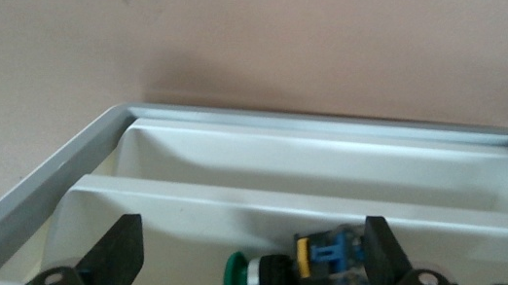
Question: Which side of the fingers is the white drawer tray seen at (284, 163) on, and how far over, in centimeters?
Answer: Right by 1.5 centimeters

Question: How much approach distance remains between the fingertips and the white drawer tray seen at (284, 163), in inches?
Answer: 3.5 inches

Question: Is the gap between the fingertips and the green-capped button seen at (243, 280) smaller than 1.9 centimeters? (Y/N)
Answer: N

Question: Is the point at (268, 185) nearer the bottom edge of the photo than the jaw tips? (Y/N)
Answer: N

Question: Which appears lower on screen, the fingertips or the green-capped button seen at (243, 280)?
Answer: The green-capped button seen at (243, 280)

